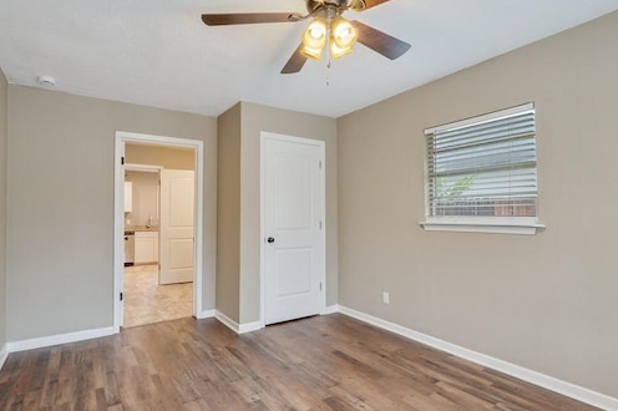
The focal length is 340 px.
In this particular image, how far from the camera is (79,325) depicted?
10.3ft

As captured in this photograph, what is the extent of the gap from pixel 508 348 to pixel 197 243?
10.5 ft

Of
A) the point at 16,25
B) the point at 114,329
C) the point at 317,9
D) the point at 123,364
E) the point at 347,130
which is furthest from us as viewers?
the point at 347,130

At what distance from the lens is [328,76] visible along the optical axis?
10.1 ft

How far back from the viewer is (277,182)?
3848 millimetres

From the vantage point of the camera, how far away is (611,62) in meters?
2.27

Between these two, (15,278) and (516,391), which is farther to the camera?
(15,278)

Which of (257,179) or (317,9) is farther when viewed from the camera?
(257,179)

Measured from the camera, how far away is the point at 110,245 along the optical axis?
3.35m

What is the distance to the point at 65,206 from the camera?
314 cm

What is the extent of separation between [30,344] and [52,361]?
0.48 meters

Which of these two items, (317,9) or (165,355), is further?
(165,355)

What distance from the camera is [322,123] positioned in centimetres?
427

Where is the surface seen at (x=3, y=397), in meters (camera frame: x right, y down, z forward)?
(-2.07, 1.30, 2.08)

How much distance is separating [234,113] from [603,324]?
11.6 ft

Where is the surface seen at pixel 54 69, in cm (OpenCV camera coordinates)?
(-211, -112, 270)

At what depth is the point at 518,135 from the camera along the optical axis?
8.79 feet

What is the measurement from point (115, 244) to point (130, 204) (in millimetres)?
5306

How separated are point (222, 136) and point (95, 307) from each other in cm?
231

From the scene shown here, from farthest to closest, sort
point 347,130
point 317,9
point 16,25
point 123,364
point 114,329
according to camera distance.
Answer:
point 347,130
point 114,329
point 123,364
point 16,25
point 317,9

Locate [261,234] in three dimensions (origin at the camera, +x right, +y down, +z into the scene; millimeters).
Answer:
(-540, 329, 3675)

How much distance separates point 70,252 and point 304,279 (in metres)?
2.48

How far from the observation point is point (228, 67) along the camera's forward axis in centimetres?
281
